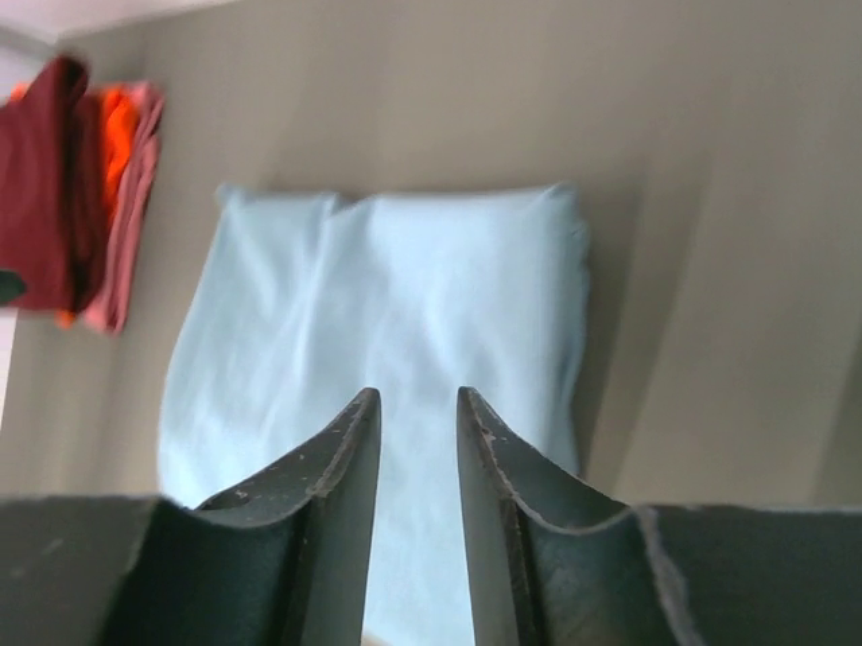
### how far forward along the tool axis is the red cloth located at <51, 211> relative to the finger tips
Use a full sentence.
Counting only the direction the gripper points, the red cloth located at <51, 211> is ahead of the jaw tips by 27.4 centimeters.

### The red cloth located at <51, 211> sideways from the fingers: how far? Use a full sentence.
Seen from the wrist camera, the red cloth located at <51, 211> is offset from the fingertips by 31.2 centimeters to the left.

